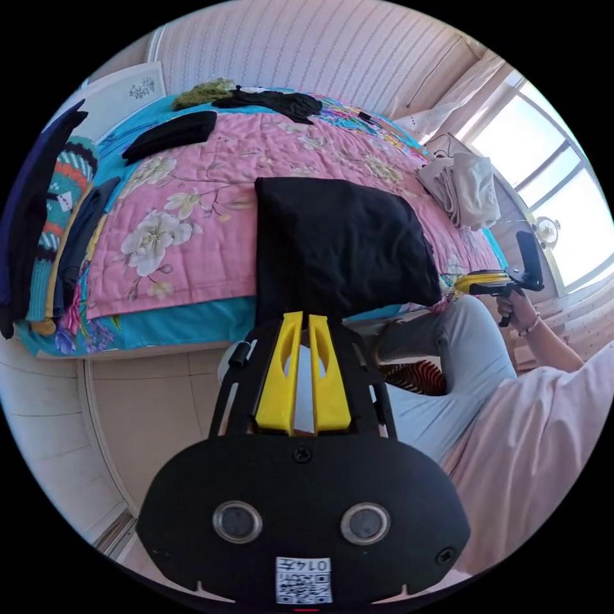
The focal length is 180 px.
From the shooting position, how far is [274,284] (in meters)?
0.258

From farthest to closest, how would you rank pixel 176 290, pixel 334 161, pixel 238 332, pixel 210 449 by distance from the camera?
pixel 334 161, pixel 238 332, pixel 176 290, pixel 210 449

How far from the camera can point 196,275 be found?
23.3cm

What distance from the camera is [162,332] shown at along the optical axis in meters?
0.240

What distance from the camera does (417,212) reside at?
452 millimetres

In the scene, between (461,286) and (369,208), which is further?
(461,286)

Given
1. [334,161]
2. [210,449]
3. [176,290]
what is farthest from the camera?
[334,161]

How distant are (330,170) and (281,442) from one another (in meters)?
0.553

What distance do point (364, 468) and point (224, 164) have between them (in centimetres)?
50.7

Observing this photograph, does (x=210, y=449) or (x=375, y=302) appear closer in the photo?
(x=210, y=449)

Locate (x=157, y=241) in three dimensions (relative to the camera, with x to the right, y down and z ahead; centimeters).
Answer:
(-24.5, -11.4, 21.0)

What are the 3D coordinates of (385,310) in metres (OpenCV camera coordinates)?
(0.174, -0.006, 0.395)

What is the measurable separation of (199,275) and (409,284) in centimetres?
37.3

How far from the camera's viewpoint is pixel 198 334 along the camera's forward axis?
272 mm

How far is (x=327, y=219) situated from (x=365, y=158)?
0.507 m

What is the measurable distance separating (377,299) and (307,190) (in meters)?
0.238

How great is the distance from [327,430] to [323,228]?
27.7 centimetres

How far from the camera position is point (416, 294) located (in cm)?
33.7

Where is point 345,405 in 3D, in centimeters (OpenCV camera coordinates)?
(1.4, 3.7, 6.6)

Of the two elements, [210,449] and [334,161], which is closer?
[210,449]

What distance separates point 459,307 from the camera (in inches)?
18.03

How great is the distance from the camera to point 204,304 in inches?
9.67

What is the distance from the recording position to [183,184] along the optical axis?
246mm
